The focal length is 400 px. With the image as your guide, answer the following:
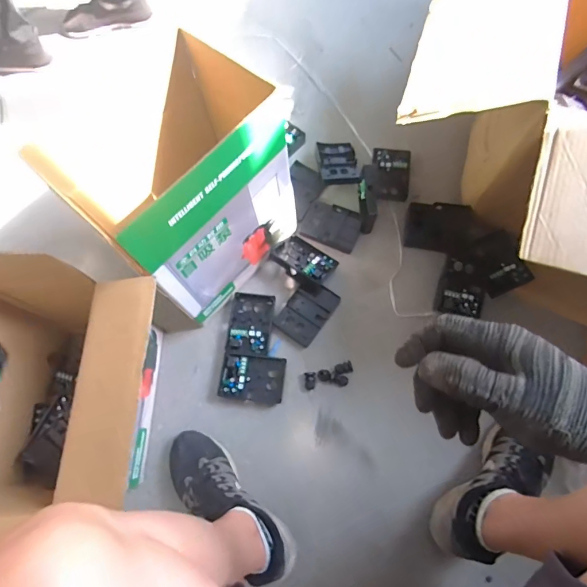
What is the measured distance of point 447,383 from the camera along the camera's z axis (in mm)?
268

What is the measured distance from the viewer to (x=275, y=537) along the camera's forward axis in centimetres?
61.9

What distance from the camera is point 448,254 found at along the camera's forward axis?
32.23 inches

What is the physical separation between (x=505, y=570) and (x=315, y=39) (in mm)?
1243

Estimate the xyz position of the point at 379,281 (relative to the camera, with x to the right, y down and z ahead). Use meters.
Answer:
(0.181, -0.026, 0.831)

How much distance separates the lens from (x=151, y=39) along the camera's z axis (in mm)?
1095

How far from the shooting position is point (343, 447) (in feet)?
2.422

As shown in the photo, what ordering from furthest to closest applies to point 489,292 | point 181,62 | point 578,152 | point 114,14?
point 114,14
point 489,292
point 181,62
point 578,152

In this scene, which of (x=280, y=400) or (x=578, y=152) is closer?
(x=578, y=152)

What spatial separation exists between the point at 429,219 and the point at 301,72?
1.727 ft

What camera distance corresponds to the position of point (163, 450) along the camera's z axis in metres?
0.747

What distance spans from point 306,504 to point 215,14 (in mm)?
1236

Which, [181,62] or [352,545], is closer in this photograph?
[181,62]

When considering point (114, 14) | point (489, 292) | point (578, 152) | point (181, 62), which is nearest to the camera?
point (578, 152)

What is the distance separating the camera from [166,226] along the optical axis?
0.524 metres

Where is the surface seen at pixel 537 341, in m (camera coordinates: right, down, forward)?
(0.166, 0.032, 0.269)

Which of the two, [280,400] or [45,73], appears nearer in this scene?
[280,400]

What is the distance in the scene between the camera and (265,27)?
108.6 cm

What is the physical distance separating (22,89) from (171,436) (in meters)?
0.949

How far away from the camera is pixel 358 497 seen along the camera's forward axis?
71.7 centimetres

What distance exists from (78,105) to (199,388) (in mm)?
843

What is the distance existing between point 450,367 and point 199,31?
1.158 m

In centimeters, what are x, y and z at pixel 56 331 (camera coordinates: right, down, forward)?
(-44.6, 7.1, 74.7)
